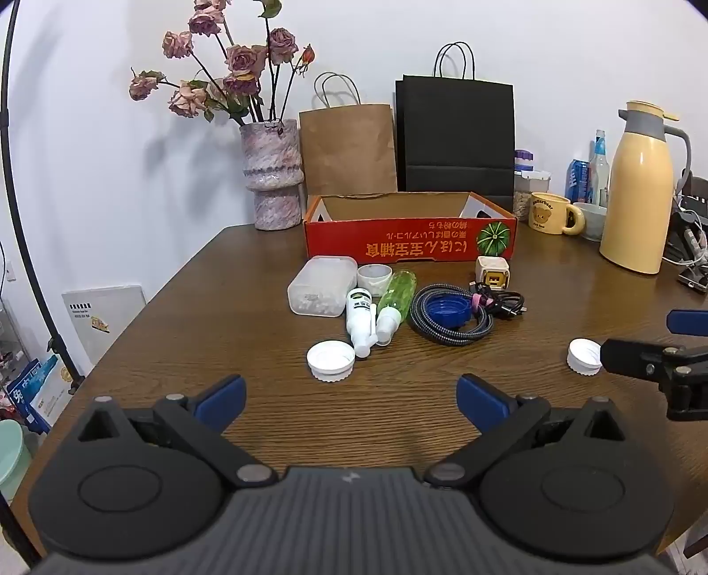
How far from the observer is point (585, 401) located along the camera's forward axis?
0.717 ft

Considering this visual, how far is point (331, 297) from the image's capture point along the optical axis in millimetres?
358

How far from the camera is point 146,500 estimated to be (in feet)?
0.141

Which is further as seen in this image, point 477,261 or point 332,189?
point 332,189

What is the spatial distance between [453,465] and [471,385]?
0.218 ft

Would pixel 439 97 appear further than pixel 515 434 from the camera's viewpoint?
Yes

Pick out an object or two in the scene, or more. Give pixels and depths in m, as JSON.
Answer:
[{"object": "wooden table", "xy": [221, 310], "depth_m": 0.394}, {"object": "mottled vase", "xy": [273, 175], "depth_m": 0.636}]

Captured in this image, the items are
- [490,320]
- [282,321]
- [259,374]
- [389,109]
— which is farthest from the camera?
[389,109]

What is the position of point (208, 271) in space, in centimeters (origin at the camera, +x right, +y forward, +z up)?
(-24.3, 51.9, 4.0)

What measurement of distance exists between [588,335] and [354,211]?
1.681ft

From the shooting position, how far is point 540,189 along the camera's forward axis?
26.17 inches

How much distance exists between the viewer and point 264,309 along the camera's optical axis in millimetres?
391

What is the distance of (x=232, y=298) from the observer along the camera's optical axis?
422mm

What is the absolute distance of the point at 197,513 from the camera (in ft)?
0.142

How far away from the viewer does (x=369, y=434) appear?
22.1 centimetres

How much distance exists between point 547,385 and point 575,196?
0.752 m

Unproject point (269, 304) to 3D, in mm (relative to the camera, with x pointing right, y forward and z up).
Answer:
(-103, 403, -12)

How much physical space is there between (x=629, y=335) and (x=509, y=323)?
162 millimetres
